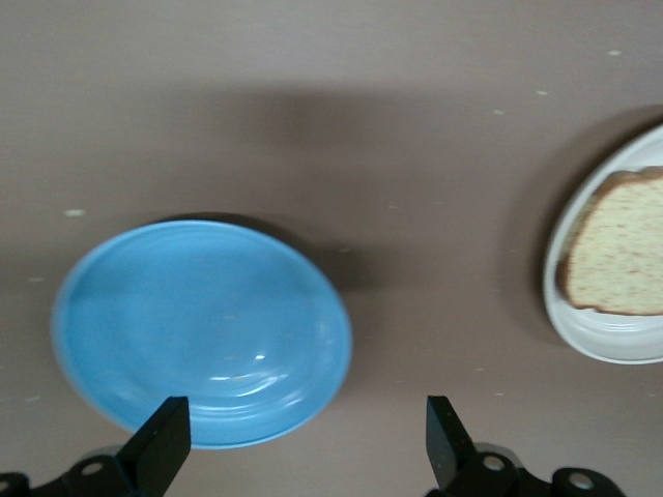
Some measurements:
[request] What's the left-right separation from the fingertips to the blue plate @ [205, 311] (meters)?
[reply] 0.085m left.
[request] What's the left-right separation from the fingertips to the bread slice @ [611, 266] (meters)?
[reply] 0.222m right.
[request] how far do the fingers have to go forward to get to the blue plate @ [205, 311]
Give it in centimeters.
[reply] About 13.0cm along the axis.
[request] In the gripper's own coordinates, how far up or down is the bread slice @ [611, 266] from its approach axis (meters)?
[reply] Move the gripper 0.039m up.
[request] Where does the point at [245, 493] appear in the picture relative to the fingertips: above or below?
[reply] In the picture, the point at [245, 493] is below the fingertips.
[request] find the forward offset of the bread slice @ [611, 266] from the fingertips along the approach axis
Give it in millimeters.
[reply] Around 145mm forward.
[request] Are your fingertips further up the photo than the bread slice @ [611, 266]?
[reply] No.
